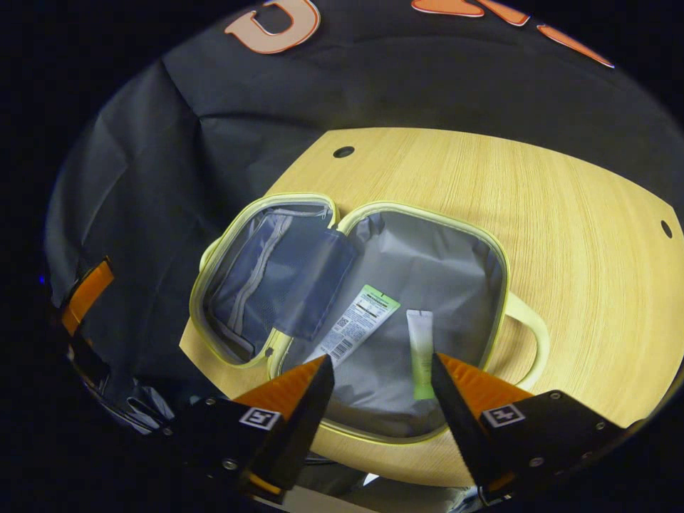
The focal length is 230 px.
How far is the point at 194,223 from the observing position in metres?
0.639

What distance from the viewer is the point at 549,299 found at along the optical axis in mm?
208

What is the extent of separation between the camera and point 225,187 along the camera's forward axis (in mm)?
641

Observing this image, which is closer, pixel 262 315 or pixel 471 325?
pixel 471 325

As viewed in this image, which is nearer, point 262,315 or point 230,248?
point 262,315

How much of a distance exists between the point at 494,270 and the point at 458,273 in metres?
0.047

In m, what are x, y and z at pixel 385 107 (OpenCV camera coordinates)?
(0.084, -0.393, 0.419)

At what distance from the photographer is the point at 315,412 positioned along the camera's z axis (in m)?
0.097

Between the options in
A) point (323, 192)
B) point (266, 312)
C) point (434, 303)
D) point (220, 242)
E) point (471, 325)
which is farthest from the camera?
point (323, 192)

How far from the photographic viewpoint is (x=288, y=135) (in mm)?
542

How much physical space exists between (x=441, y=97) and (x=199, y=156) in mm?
646

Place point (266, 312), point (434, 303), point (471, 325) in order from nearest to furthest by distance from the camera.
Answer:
point (471, 325) < point (434, 303) < point (266, 312)

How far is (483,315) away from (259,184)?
708 mm

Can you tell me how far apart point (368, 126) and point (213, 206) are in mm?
563

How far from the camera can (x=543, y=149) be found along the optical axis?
30.3 centimetres

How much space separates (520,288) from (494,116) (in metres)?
0.400

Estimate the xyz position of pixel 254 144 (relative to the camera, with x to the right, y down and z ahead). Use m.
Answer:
(-0.258, -0.351, 0.534)

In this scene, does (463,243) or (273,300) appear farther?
(273,300)

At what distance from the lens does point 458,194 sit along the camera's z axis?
33.8 cm

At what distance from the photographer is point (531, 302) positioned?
21.8 cm

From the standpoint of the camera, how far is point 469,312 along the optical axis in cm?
22.9

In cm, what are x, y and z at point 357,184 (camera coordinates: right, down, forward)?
(2.6, -15.5, 41.7)

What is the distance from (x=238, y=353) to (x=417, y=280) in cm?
29.4
